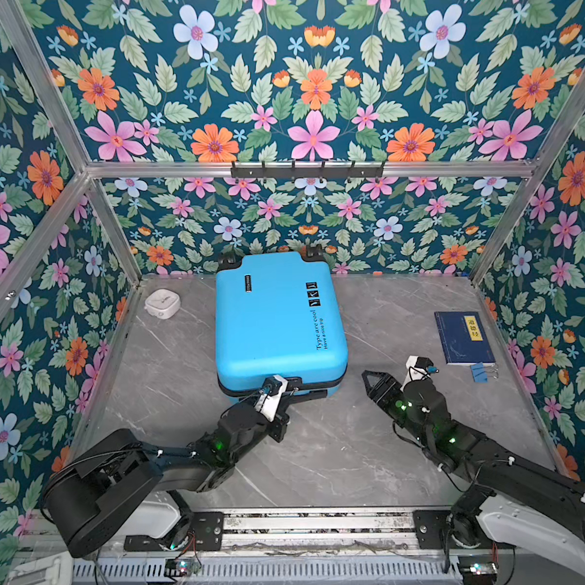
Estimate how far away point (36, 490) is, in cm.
79.9
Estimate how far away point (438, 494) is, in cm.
79.7
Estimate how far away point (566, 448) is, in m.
0.884
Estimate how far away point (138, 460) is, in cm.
49.1
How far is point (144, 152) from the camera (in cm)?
91.9
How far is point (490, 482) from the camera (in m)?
0.561
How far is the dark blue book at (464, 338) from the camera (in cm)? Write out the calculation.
Endpoints: (443, 344), (485, 331)
Real span ≈ 13.2 cm
Span in pixels = sqrt((485 - 443)^2 + (344 - 331)^2) = 44 px
Focal length ≈ 360 px
Depth = focal length * real span / span in pixels = 360 * 13.2 / 44 = 108.0 cm
